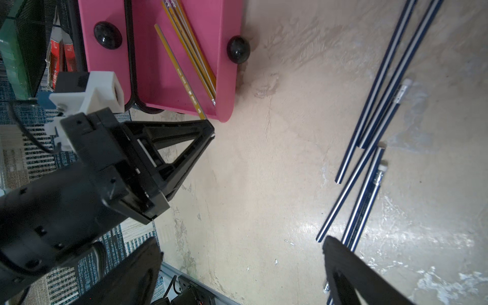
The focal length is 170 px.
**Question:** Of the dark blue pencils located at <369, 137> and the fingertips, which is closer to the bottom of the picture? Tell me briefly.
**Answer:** The fingertips are closer to the bottom edge than the dark blue pencils located at <369, 137>.

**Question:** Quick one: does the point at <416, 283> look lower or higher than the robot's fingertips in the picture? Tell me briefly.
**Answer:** In the picture, the point at <416, 283> appears lower than the robot's fingertips.

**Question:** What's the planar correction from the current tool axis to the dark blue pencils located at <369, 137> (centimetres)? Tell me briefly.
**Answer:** Adjust 13.1 cm right and 2.1 cm up.

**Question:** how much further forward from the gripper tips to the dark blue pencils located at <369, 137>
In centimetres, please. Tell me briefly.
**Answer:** Estimated 10.2 cm.

